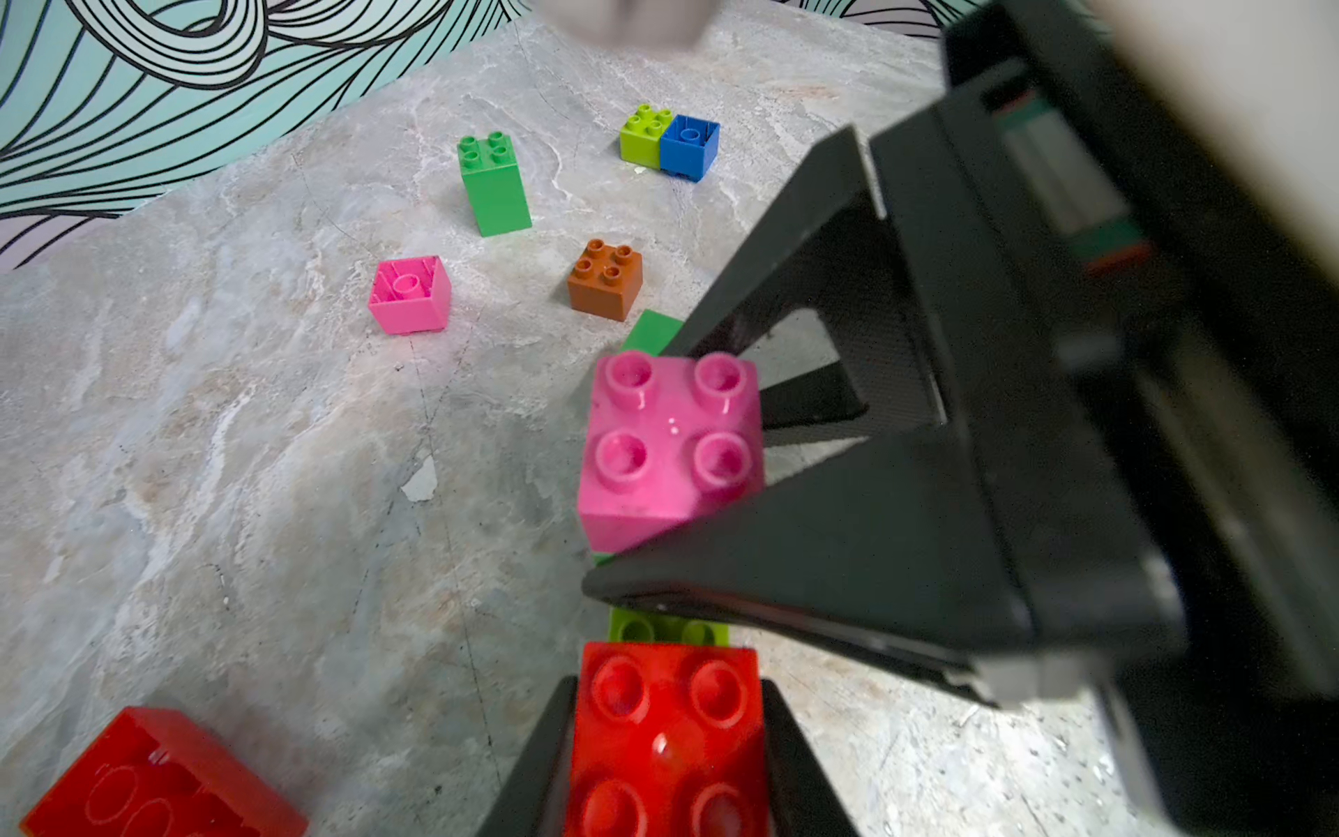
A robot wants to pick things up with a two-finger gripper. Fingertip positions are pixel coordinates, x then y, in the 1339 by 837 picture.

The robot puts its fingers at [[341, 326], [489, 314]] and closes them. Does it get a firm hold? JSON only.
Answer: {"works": true}

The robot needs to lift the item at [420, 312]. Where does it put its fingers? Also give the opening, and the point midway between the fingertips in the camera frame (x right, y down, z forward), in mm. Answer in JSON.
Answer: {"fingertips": [[341, 326], [490, 307]], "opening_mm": 78, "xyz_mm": [-132, -56, 255]}

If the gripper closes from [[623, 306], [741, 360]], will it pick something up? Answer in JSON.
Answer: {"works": false, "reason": "finger_hits_object"}

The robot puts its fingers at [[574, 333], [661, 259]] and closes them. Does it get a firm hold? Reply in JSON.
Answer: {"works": true}

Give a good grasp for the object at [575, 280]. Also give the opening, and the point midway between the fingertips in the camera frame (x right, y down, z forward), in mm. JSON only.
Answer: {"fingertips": [[545, 284], [671, 282]], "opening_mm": 72, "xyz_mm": [-30, -77, 268]}

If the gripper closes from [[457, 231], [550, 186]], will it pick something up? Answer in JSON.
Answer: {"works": true}

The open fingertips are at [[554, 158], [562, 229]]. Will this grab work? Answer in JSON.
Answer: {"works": false, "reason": "misses"}

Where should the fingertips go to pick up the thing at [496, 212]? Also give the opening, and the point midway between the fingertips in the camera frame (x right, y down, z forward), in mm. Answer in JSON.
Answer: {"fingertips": [[456, 206], [540, 188]], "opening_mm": 53, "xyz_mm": [-103, -137, 299]}

